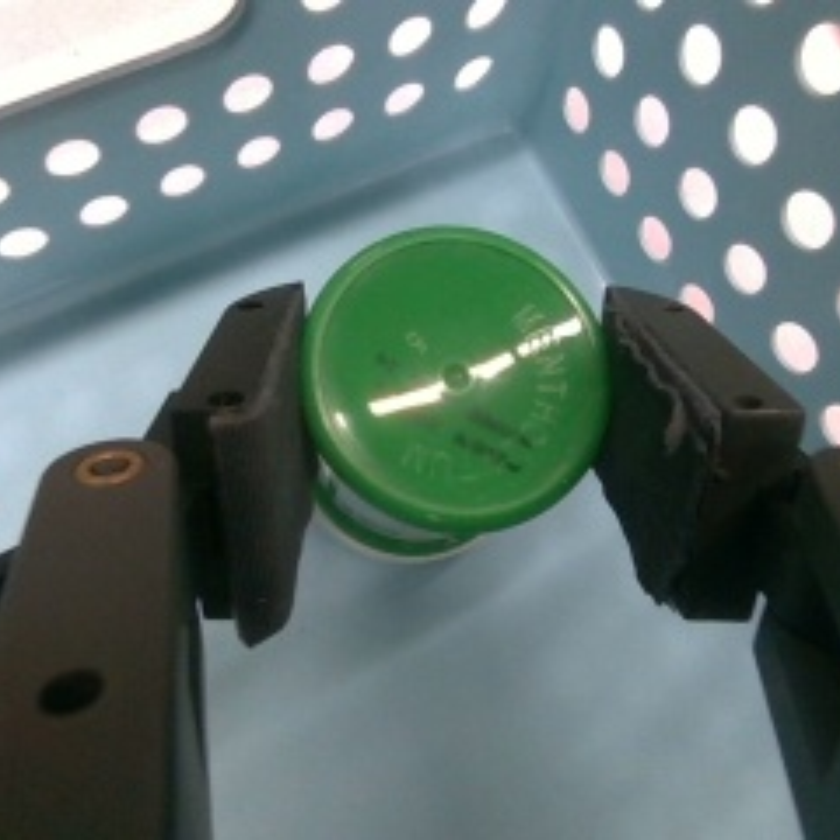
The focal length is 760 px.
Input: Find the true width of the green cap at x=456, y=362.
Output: 3.6 centimeters
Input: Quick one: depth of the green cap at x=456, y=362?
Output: 8.7 centimeters
